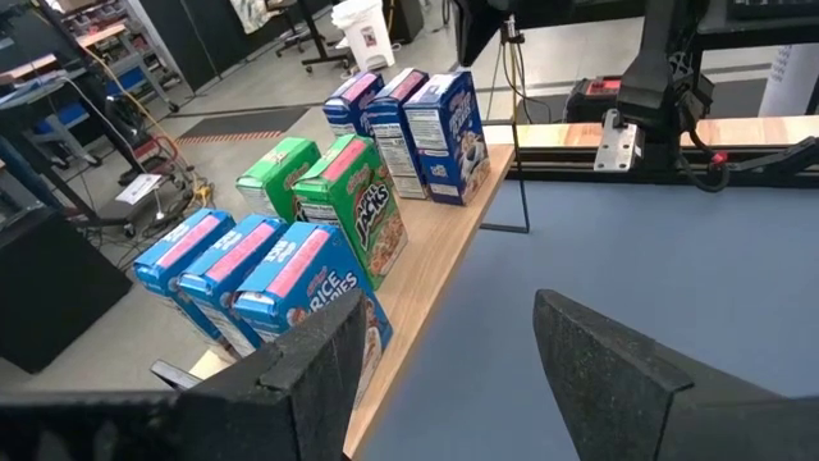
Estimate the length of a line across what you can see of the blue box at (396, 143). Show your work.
True size ~ 12.4 cm
Opposite edges: (396, 189), (397, 75)
Apparent size = sqrt((397 - 396)**2 + (189 - 75)**2) = 114 px
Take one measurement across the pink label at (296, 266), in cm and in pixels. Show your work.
True size ~ 5.2 cm
Opposite edges: (275, 293), (325, 230)
Apparent size = sqrt((325 - 275)**2 + (293 - 230)**2) = 80 px
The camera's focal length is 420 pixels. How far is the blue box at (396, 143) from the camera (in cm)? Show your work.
Depth = focal length * true size / apparent size = 420 * 12.4 / 114 = 45.7 cm
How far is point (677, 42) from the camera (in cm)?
49.9
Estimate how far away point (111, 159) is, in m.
3.939
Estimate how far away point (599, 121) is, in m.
1.741
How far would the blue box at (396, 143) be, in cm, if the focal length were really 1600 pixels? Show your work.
Depth = focal length * true size / apparent size = 1600 * 12.4 / 114 = 174.0 cm
